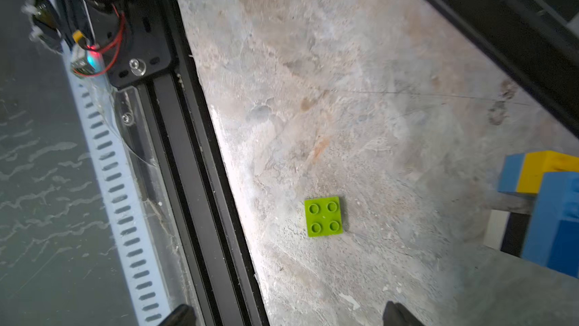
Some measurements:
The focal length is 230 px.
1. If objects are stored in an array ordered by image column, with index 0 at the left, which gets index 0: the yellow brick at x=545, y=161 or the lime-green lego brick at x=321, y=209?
the lime-green lego brick
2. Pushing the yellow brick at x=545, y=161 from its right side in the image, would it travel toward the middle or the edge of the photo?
the middle
